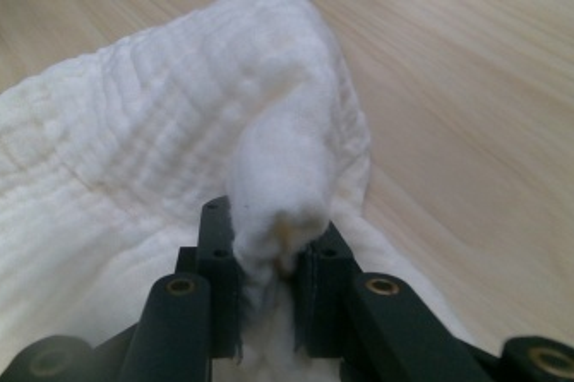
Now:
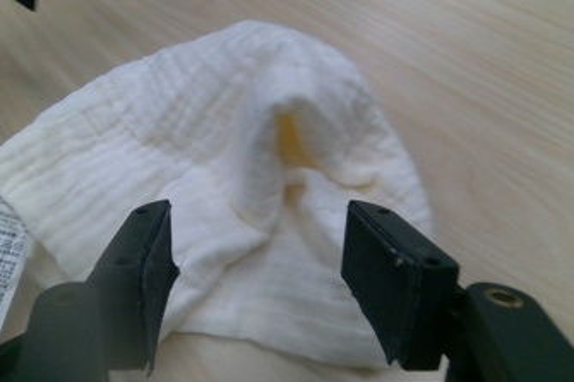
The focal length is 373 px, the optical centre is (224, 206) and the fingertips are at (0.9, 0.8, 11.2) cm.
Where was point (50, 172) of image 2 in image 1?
out of view
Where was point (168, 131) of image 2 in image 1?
[123, 179]
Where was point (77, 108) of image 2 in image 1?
out of view
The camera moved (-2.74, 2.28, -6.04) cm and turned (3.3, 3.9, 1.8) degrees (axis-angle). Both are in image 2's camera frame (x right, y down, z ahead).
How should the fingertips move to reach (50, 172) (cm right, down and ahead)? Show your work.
Same point in image 1: out of view, so can't triangulate
Depth by eye ≈ 17.5 cm
Right of the camera = (x - centre x) · depth / focal length = (50 - 224) · 17.5 / 373 = -8.2 cm
Down from the camera = (y - centre y) · depth / focal length = (172 - 206) · 17.5 / 373 = -1.6 cm
Offset = (right, down, depth) - fingertips = (-8.2, -1.6, 17.5) - (0.9, 0.8, 11.2) = (-9.1, -2.4, 6.3) cm
Between the fingers? no
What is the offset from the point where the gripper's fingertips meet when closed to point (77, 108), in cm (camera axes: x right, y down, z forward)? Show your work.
Same point in image 1: out of view, so can't triangulate
Depth by eye ≈ 18.5 cm
Right of the camera = (x - centre x) · depth / focal length = (77 - 224) · 18.5 / 373 = -7.3 cm
Down from the camera = (y - centre y) · depth / focal length = (108 - 206) · 18.5 / 373 = -4.9 cm
Offset = (right, down, depth) - fingertips = (-7.3, -4.9, 18.5) - (0.9, 0.8, 11.2) = (-8.2, -5.7, 7.3) cm
Between the fingers? no
